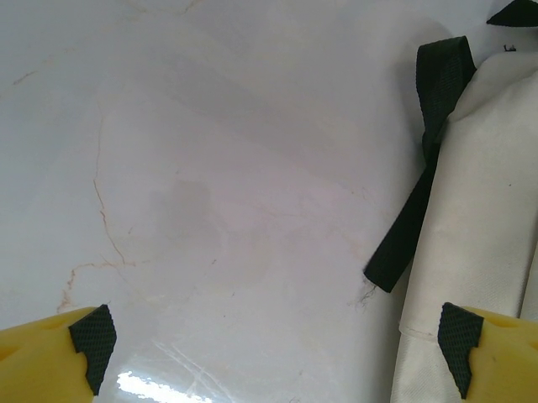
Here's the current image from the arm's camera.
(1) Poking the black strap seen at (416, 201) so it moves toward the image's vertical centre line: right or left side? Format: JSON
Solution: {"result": "right"}
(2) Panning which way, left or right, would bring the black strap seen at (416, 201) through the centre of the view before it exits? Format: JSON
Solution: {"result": "right"}
